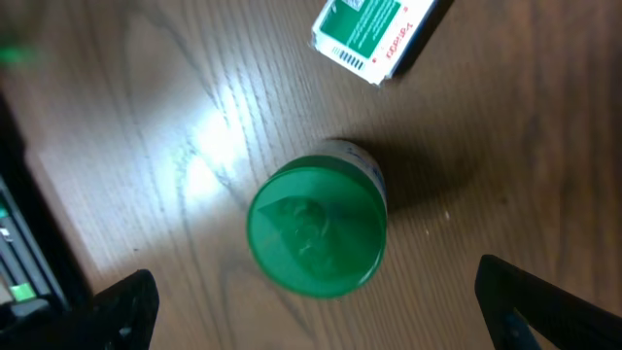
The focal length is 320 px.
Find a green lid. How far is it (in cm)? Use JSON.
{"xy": [316, 213], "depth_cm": 14.0}
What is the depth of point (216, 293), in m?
0.275
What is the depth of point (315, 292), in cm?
14.9
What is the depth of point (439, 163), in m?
0.205
